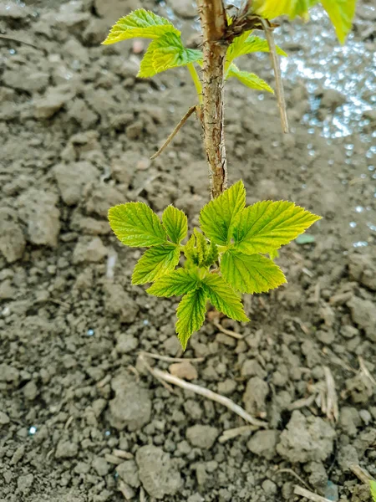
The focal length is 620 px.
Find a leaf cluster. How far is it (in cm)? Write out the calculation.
Pixel: (210, 251)
Endpoints: (137, 263), (319, 217)
Apparent span = sqrt((319 - 137)^2 + (263 - 217)^2) = 188 px
True span ≈ 7.9 cm
Depth = focal length * true span / apparent span = 620 * 7.9 / 188 = 26.1 cm
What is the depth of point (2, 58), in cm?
44.5
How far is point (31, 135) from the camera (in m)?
0.42
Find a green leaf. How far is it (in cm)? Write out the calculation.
Pixel: (271, 226)
Endpoints: (234, 238), (318, 216)
Apparent span = sqrt((318 - 234)^2 + (238 - 216)^2) = 87 px
True span ≈ 3.5 cm
Depth = focal length * true span / apparent span = 620 * 3.5 / 87 = 24.9 cm
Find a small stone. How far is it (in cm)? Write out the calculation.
Pixel: (129, 404)
Endpoints: (123, 373), (134, 430)
Apparent span = sqrt((134 - 123)^2 + (430 - 373)^2) = 58 px
True span ≈ 3.0 cm
Depth = focal length * true span / apparent span = 620 * 3.0 / 58 = 32.1 cm
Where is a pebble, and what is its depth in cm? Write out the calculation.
Pixel: (157, 472)
Endpoints: (143, 446), (170, 494)
Apparent span = sqrt((170 - 143)^2 + (494 - 446)^2) = 55 px
True span ≈ 2.8 cm
Depth = focal length * true span / apparent span = 620 * 2.8 / 55 = 31.6 cm
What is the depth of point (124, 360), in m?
0.34
